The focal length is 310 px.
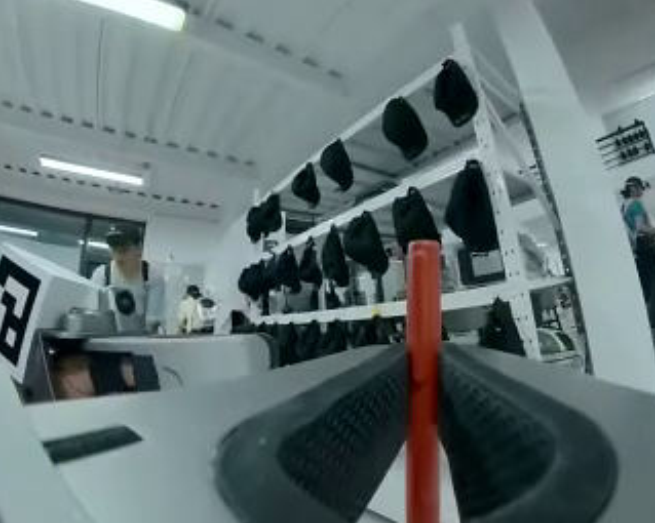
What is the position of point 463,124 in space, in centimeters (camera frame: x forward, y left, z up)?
(85.4, -42.0, 43.7)

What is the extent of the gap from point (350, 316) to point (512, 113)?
1251mm

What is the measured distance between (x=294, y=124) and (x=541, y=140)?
2.56m

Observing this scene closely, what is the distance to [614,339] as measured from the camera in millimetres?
815

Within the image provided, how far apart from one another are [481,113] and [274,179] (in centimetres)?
345.9

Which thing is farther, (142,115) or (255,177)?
(255,177)

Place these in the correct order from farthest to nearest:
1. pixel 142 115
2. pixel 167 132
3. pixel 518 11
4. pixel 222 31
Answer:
pixel 167 132, pixel 142 115, pixel 222 31, pixel 518 11

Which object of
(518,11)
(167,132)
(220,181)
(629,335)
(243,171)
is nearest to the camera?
(629,335)

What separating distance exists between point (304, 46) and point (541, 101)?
1.79m

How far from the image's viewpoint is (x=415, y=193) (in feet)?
3.29

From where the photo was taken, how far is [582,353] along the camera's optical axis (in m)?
0.88

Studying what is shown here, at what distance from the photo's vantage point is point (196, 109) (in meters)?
2.83

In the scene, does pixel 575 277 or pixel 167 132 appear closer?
pixel 575 277

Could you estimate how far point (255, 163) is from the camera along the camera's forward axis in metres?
3.93

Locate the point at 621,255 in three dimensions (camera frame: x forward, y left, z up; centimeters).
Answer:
(79.5, -102.6, -3.3)

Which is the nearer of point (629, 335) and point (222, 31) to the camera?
point (629, 335)

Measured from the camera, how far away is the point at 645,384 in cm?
72.3

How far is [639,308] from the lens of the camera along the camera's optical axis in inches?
29.45

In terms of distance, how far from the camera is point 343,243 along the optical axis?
1.25 m

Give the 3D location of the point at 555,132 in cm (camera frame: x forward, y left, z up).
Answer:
(96.5, -92.6, 51.6)

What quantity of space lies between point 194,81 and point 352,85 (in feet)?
4.54

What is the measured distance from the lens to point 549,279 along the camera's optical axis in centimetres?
88.8

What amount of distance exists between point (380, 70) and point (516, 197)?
5.434ft
